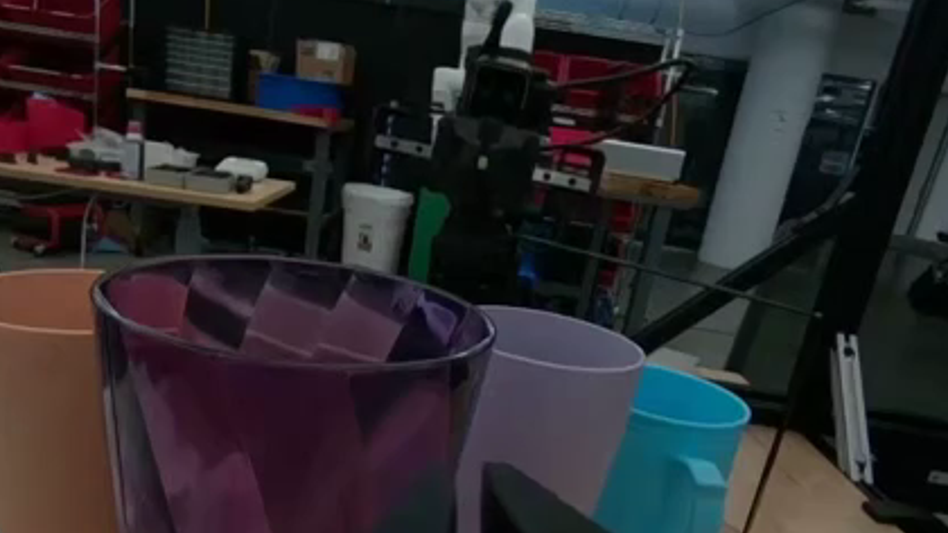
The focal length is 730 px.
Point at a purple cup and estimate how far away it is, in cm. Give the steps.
Pixel: (290, 452)
Edge pixels: (118, 457), (469, 413)
Size in pixels = √((469 - 118)² + (457 - 413)²) = 354 px
Physical size ≈ 7.6 cm
Depth = focal length × physical size / size in pixels = 730 × 7.6 / 354 = 15.7 cm
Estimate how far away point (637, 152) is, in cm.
241.1
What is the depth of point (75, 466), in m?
0.228
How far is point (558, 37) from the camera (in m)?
4.608
